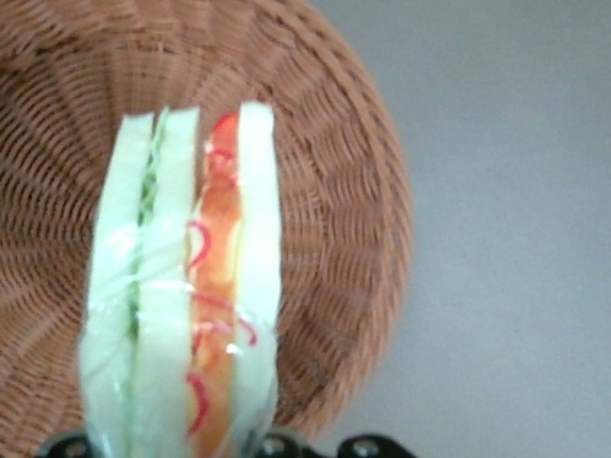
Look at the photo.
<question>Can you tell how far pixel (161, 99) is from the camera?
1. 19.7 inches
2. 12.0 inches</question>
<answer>2. 12.0 inches</answer>
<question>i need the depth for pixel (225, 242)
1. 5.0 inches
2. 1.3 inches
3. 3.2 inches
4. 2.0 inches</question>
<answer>1. 5.0 inches</answer>
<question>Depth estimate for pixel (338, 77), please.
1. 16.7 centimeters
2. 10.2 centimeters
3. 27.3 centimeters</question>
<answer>3. 27.3 centimeters</answer>
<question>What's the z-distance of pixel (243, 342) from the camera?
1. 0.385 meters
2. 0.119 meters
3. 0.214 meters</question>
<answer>2. 0.119 meters</answer>
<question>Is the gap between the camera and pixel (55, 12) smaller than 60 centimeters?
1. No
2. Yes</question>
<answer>2. Yes</answer>
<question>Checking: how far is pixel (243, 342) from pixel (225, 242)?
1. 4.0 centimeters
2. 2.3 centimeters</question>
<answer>2. 2.3 centimeters</answer>
